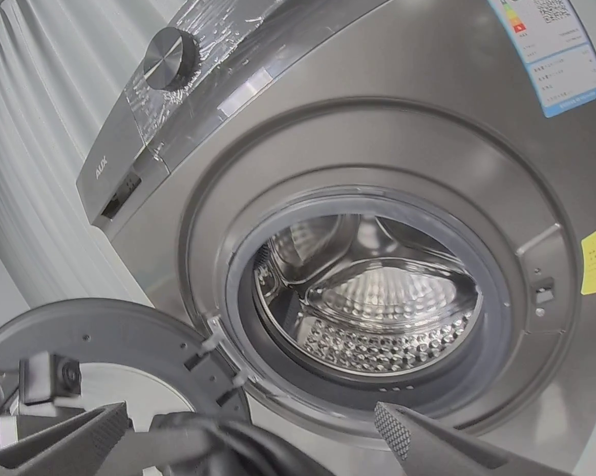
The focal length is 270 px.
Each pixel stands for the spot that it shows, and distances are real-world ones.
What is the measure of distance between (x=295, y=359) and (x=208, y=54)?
41.6cm

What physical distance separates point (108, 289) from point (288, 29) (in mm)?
1700

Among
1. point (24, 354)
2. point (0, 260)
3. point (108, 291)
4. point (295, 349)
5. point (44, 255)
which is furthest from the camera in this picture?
point (0, 260)

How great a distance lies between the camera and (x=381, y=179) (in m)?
0.214

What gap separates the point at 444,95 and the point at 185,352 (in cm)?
38.2

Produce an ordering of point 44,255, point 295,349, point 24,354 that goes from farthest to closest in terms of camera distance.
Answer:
point 44,255 > point 295,349 > point 24,354

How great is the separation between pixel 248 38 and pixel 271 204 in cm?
14.4

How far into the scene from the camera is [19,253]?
1837mm

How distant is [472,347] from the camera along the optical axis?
282 mm

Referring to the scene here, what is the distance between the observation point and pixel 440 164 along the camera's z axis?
193mm

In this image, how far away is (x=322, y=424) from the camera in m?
0.371

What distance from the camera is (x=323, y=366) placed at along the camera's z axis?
1.346 feet

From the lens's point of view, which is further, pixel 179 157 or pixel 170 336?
pixel 170 336

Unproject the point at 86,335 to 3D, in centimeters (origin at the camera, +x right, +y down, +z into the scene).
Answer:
(-25.5, 11.5, 24.6)

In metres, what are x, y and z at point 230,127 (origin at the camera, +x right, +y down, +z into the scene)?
(-0.056, -0.098, 0.222)

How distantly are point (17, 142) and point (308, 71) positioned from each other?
2.166 m

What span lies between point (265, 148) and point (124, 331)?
0.899ft

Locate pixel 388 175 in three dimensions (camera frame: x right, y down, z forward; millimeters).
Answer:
(72, -50, 211)

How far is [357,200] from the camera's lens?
0.720ft

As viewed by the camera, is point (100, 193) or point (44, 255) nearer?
point (100, 193)

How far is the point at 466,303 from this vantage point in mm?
510

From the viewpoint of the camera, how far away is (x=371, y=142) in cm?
20.4

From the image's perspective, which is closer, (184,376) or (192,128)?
(192,128)
